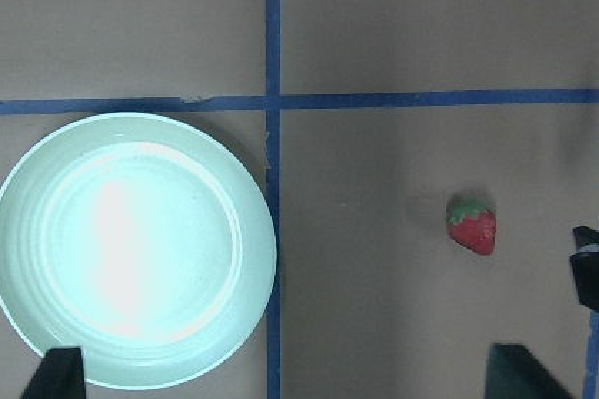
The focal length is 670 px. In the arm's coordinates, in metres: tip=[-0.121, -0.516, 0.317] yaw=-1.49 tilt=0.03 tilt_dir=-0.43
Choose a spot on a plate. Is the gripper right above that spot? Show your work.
Plate: pixel (130, 245)
Spot straight below the gripper: (257, 180)
Error right in the image ≈ -0.090 m
Error up in the image ≈ -0.048 m
Image right, in the arm's axes = (cos(yaw), sin(yaw)) = (cos(-1.49), sin(-1.49)) = (0.081, -0.997)
Image up, in the arm's axes = (-sin(yaw), cos(yaw)) = (0.997, 0.081)
Move = error right × image right + error up × image up = -0.090 × (0.081, -0.997) + (-0.048) × (0.997, 0.081) = (-0.055, 0.086) m
Target = tip + move = (-0.121, -0.516) + (-0.055, 0.086) = (-0.176, -0.430) m
Length of the move = √((-0.055)² + 0.086²) = 0.102 m
Lined up (within 0.02 m)? 0.102 ≥ 0.02, so no
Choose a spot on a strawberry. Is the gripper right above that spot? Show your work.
Strawberry: pixel (471, 220)
Spot straight below the gripper: (257, 180)
Error right in the image ≈ 0.144 m
Error up in the image ≈ -0.029 m
Image right, in the arm's axes = (cos(yaw), sin(yaw)) = (cos(-1.49), sin(-1.49)) = (0.081, -0.997)
Image up, in the arm's axes = (-sin(yaw), cos(yaw)) = (0.997, 0.081)
Move = error right × image right + error up × image up = 0.144 × (0.081, -0.997) + (-0.029) × (0.997, 0.081) = (-0.017, -0.146) m
Target = tip + move = (-0.121, -0.516) + (-0.017, -0.146) = (-0.138, -0.662) m
Length of the move = √((-0.017)² + (-0.146)²) = 0.147 m
Lined up (within 0.02 m)? 0.147 ≥ 0.02, so no
